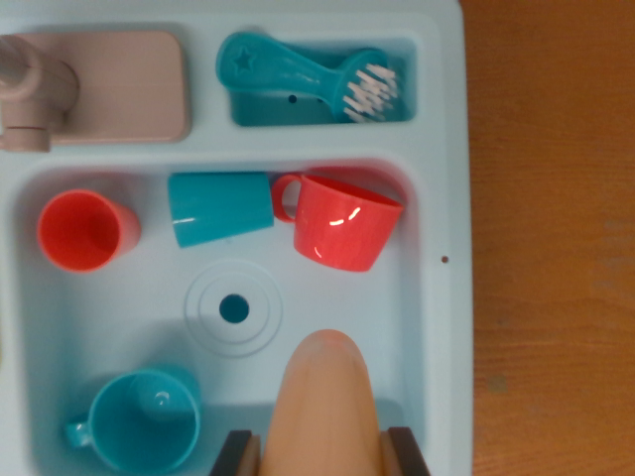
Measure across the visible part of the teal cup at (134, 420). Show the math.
Real size ≈ 6.3 cm
Edges: (80, 420), (199, 420)
Size in the image = 199 − 80 = 119 px
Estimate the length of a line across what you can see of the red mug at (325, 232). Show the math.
Real size ≈ 4.4 cm
Edges: (316, 261), (342, 183)
Size in the image = √((342 − 316)² + (261 − 183)²) = 82 px
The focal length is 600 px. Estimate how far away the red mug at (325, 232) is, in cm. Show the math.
Depth = focal length × real size ÷ size in the image = 600 × 4.4 ÷ 82 = 32.2 cm
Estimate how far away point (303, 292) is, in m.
0.364
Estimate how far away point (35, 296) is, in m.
0.313
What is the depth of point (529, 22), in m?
0.391
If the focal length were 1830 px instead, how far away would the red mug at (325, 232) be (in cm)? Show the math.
Depth = focal length × real size ÷ size in the image = 1830 × 4.4 ÷ 82 = 98.2 cm
